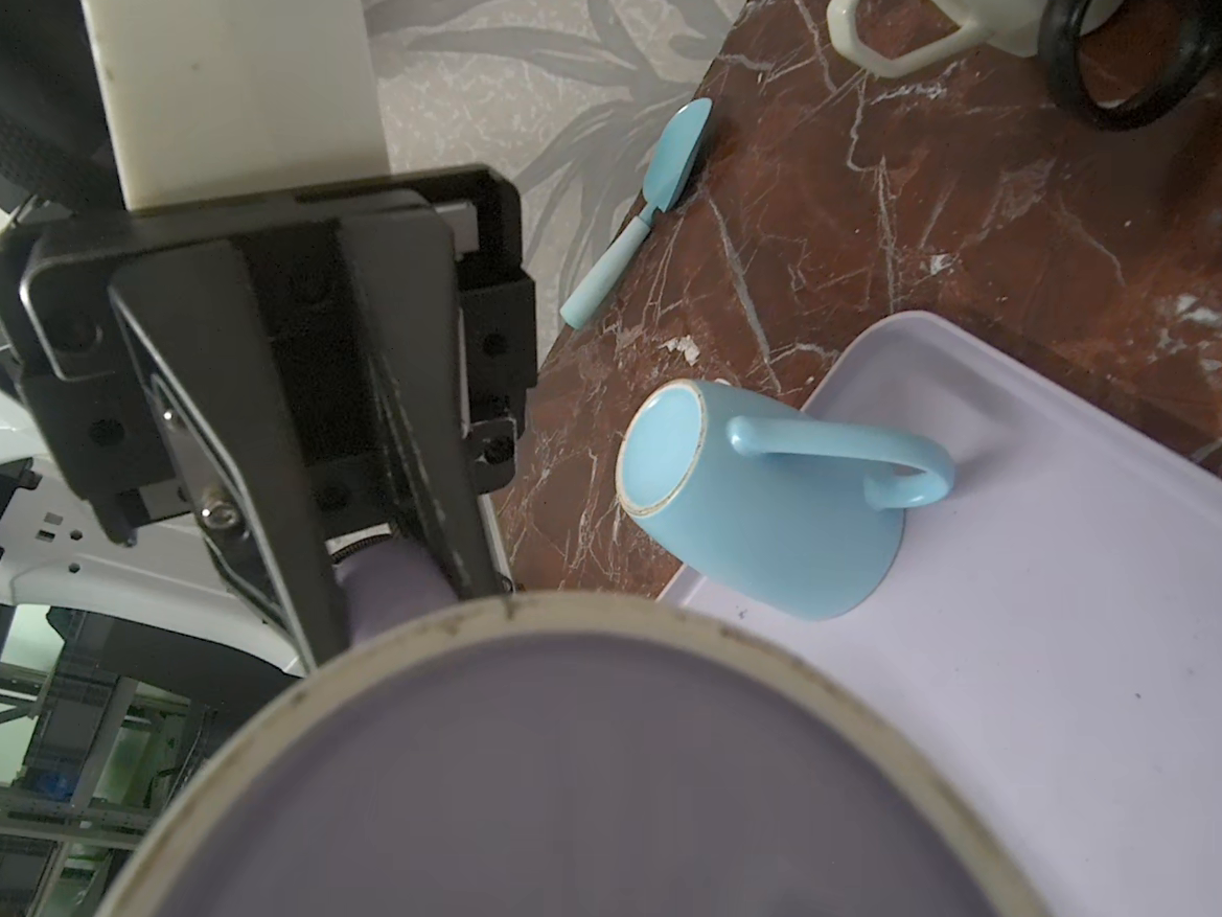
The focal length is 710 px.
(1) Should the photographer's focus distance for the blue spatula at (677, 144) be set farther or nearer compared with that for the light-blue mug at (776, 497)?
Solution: farther
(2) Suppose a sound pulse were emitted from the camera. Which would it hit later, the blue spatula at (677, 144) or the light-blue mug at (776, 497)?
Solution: the blue spatula
